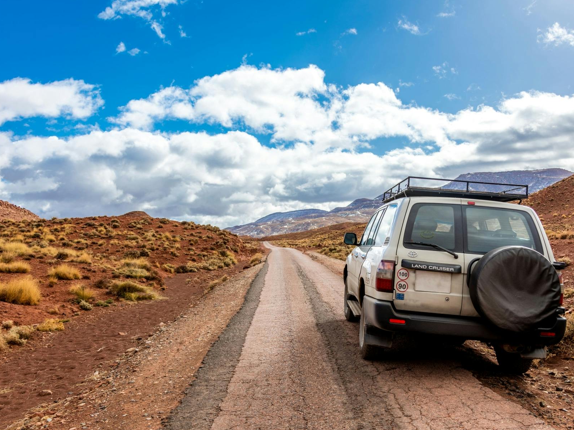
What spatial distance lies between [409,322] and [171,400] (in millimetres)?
3011

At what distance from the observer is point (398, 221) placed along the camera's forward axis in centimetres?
498

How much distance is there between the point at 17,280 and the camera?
513 inches

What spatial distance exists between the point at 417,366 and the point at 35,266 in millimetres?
17459

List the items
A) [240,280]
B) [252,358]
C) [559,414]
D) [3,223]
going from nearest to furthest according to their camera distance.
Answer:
[559,414], [252,358], [240,280], [3,223]

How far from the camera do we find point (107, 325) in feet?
36.3

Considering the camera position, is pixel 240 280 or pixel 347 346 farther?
pixel 240 280

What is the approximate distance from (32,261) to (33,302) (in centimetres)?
752

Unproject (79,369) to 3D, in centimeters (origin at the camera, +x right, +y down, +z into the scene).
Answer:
(-389, 291, 740)

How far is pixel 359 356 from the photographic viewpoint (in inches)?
228

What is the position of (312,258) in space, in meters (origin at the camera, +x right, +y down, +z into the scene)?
(2.32, 3.83, 34.23)

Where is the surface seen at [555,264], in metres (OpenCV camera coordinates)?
(3.12, 0.58, 4.43)

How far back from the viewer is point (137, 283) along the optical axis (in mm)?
16524

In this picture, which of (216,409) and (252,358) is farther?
(252,358)

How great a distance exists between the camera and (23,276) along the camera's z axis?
14.6 metres

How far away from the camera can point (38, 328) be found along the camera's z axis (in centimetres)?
1019

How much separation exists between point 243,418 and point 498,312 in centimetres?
298

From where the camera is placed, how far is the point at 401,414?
3901 millimetres

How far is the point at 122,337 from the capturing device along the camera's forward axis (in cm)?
970

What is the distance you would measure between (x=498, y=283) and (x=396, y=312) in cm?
118

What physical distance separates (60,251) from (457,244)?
21.0m

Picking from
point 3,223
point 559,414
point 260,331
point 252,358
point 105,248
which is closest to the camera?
point 559,414

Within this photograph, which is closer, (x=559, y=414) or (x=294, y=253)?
(x=559, y=414)
